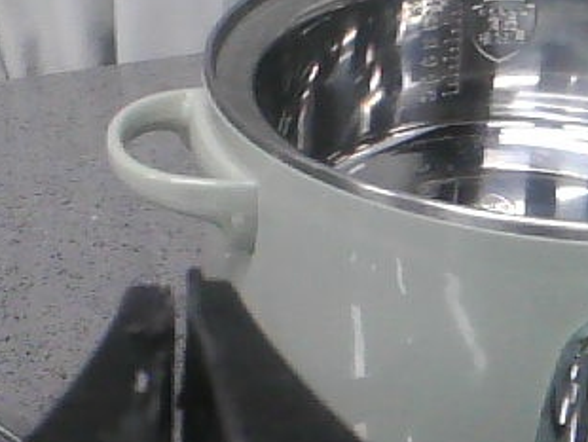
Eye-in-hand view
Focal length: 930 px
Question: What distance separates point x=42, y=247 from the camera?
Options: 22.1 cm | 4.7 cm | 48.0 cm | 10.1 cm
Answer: 48.0 cm

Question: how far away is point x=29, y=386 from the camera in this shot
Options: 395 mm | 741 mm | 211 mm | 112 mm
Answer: 395 mm

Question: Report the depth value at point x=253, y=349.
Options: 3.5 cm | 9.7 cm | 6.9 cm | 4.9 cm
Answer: 9.7 cm

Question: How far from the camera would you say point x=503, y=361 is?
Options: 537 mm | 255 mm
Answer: 255 mm

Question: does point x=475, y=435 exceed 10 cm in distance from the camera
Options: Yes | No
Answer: Yes

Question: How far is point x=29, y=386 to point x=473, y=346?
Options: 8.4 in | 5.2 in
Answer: 8.4 in

